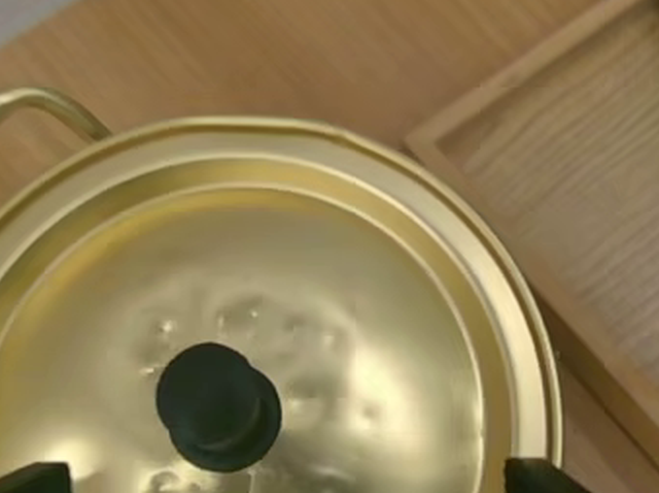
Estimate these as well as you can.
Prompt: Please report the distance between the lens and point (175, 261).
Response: About 205 mm.

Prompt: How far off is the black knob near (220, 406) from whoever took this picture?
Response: About 164 mm.

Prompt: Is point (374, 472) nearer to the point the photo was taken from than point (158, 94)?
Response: Yes.

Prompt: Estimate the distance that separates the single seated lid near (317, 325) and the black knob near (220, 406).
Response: About 41 mm.

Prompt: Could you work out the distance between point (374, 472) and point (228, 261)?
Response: About 68 mm.

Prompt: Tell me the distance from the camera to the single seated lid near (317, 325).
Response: About 196 mm.

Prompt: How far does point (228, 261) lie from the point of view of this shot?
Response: About 204 mm.

